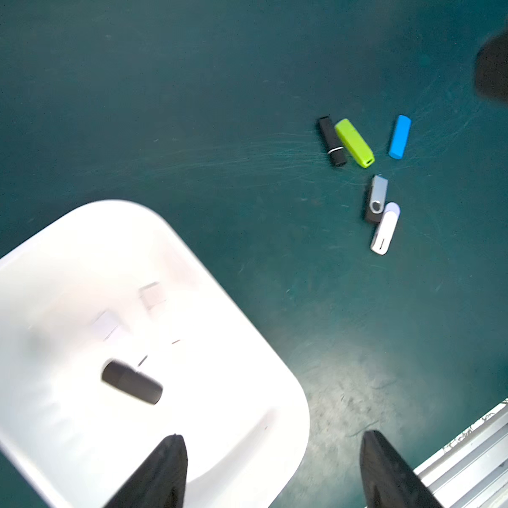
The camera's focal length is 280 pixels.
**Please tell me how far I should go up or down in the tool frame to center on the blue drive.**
up 6.3 centimeters

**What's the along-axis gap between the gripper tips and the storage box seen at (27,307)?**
around 12.7 centimeters

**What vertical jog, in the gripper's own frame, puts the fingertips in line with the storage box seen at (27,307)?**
down 4.3 centimeters

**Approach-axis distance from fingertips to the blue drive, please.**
around 31.1 centimeters

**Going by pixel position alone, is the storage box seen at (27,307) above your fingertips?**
yes

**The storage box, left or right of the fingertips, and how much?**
left 20.1 centimeters

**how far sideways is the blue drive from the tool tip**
right 14.9 centimeters

